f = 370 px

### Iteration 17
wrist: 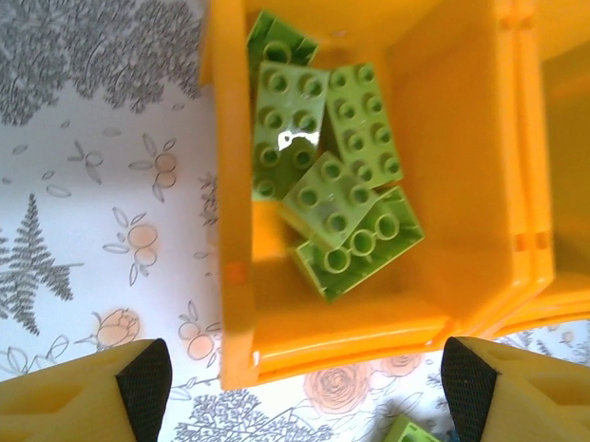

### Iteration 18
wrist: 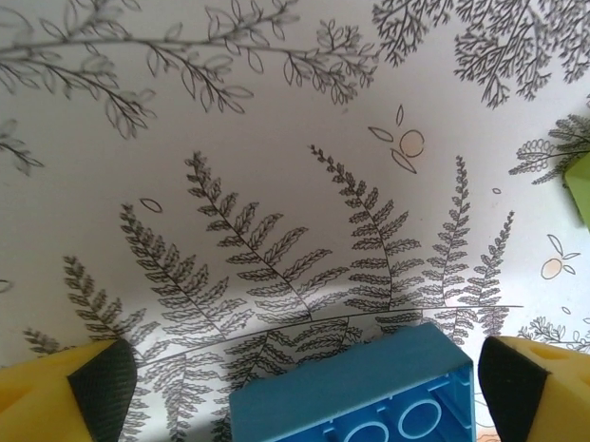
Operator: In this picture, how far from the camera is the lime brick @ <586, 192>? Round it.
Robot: about 0.11m
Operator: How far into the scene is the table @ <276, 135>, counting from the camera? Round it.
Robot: about 0.09m
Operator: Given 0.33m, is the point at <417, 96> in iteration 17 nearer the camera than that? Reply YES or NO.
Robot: YES
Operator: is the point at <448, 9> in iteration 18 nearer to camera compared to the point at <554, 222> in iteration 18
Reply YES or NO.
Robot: YES
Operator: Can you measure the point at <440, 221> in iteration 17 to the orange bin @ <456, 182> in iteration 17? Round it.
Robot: about 0.02m
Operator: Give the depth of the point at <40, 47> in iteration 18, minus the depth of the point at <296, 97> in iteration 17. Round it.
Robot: -0.09m
